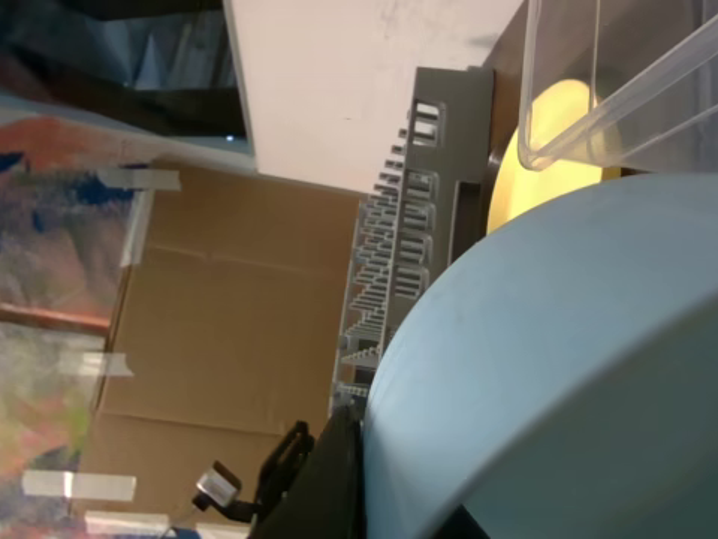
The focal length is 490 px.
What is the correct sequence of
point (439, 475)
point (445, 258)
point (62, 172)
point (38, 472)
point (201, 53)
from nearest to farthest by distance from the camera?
point (439, 475), point (445, 258), point (201, 53), point (38, 472), point (62, 172)

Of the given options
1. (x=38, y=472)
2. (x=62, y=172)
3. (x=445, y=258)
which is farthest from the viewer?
(x=62, y=172)

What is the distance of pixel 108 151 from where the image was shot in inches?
45.41

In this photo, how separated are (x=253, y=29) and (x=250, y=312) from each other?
64.1 cm

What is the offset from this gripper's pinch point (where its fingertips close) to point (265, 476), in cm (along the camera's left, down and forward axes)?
(11.4, 21.5, 49.0)

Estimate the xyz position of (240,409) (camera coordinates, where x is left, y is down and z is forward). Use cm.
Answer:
(26.9, 31.7, 110.4)

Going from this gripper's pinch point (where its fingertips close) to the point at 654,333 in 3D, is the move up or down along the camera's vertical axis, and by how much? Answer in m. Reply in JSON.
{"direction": "up", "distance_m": 0.028}

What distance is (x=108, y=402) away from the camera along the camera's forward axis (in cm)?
108.0

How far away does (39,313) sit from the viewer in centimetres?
108.9

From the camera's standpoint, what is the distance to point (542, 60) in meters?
0.23

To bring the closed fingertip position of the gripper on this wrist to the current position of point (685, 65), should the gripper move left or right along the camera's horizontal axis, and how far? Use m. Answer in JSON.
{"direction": "right", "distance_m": 0.093}

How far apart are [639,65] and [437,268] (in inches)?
13.23

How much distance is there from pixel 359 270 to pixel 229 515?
594mm

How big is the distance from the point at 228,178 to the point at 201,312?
12.81 inches

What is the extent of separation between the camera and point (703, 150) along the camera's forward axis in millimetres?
187

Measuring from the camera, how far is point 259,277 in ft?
3.78

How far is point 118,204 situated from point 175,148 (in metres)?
0.19

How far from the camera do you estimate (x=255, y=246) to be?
1161 millimetres

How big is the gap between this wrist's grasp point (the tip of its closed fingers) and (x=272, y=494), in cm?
47.1

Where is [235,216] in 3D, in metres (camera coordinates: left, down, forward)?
(0.295, -0.127, 1.166)

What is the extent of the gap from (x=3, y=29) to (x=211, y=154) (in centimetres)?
45.6

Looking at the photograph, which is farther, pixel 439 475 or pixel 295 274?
pixel 295 274

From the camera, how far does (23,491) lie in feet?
3.39

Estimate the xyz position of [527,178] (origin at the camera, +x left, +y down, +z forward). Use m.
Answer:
(-0.154, -0.083, 0.440)

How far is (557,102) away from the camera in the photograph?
0.737 feet

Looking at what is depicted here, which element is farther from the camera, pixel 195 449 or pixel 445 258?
pixel 195 449

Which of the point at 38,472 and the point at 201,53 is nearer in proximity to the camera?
the point at 201,53
